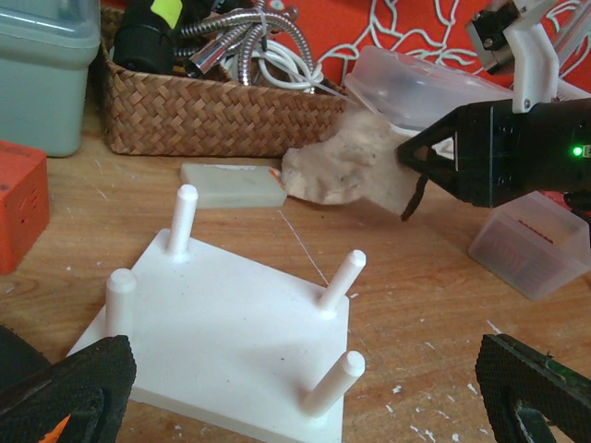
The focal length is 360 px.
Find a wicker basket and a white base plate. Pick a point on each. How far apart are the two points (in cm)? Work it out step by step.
Wicker basket: at (214, 115), depth ~ 35.6 cm
White base plate: at (233, 339), depth ~ 23.0 cm
Gap across the image ~ 18.6 cm
Depth gap = 35.6 - 23.0 = 12.6 cm
Total distance = sqrt(gap across the image**2 + depth gap**2) = sqrt(18.6**2 + 12.6**2) = 22.5 cm
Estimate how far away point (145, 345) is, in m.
0.207
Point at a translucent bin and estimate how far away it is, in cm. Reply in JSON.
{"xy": [532, 242], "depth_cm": 38.7}
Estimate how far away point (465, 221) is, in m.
0.511
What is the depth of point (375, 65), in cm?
50.4
